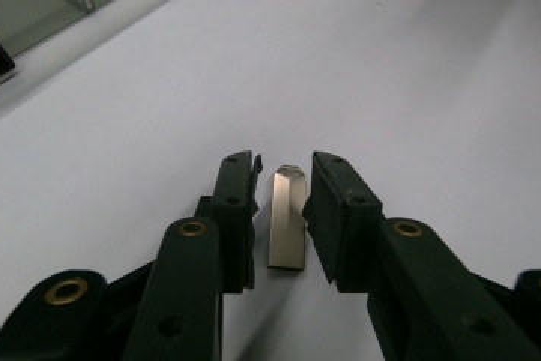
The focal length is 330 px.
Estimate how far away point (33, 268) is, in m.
0.104
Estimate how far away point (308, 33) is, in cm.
16.8
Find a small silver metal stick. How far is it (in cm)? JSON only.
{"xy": [287, 218], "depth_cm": 10.6}
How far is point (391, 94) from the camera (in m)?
0.153
